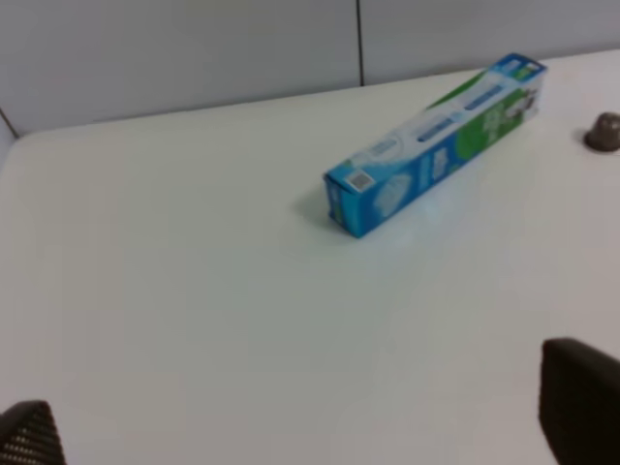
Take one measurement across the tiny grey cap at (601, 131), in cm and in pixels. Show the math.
Actual span ≈ 3.4 cm
Edges: (601, 114), (601, 151)
Apparent span = 151 - 114 = 37 px
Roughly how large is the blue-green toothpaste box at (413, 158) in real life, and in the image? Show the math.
Actual span ≈ 24.7 cm
Edges: (328, 214), (544, 74)
Apparent span = sqrt((544 - 328)^2 + (214 - 74)^2) = 257 px
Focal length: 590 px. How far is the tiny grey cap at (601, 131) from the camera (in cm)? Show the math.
Depth = focal length * actual span / apparent span = 590 * 3.4 / 37 = 54.2 cm
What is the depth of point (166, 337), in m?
0.467
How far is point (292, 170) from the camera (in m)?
0.589
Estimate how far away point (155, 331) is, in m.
0.472
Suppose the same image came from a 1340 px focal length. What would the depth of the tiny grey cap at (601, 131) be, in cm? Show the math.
Depth = focal length * actual span / apparent span = 1340 * 3.4 / 37 = 123.1 cm
